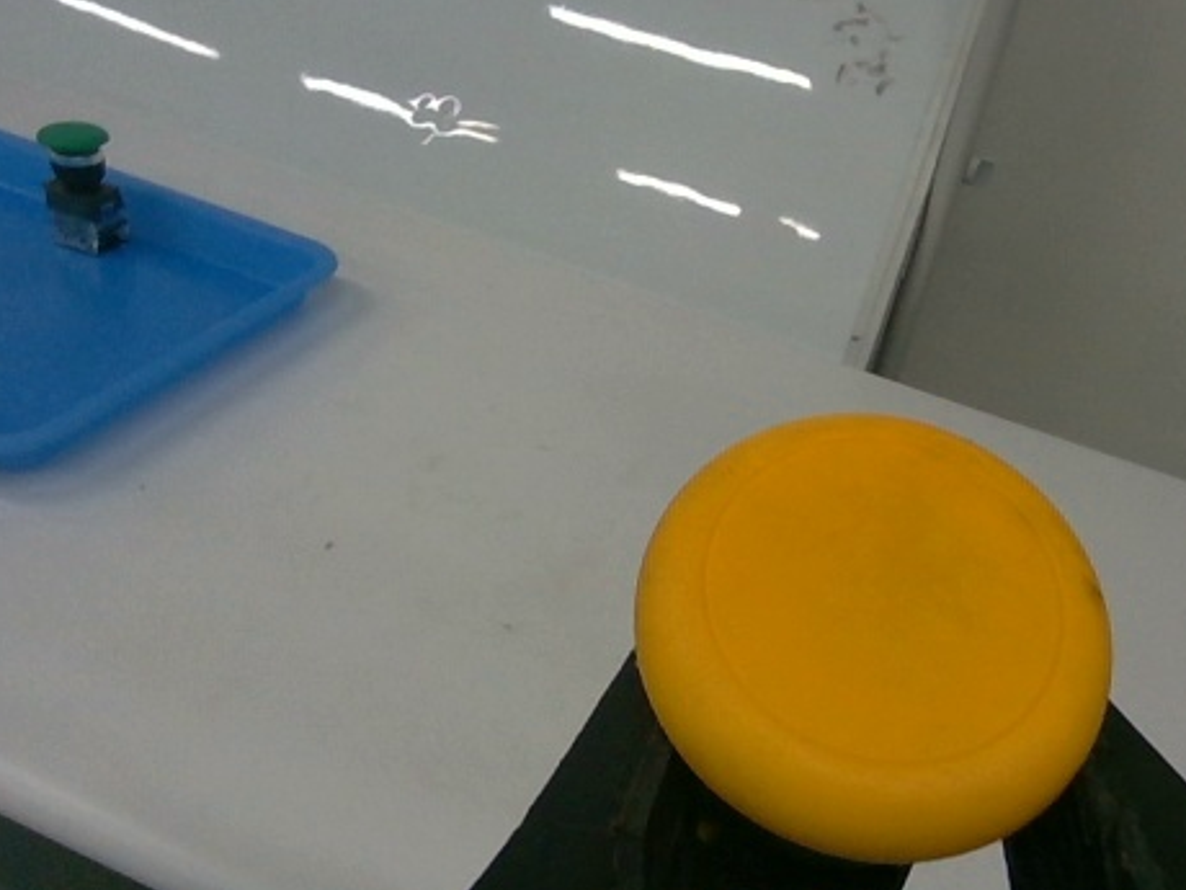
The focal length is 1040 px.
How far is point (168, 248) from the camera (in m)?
0.69
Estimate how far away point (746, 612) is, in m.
0.07
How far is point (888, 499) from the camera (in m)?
0.08
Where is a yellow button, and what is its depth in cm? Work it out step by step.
Pixel: (875, 661)
Edge pixels: (638, 638), (1107, 638)
Span in pixels = 1107 − 638 = 469 px
Actual span ≈ 3.5 cm
Depth = focal length × actual span ÷ span in pixels = 1040 × 3.5 ÷ 469 = 7.8 cm
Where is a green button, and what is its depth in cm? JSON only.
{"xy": [68, 135], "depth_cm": 62.8}
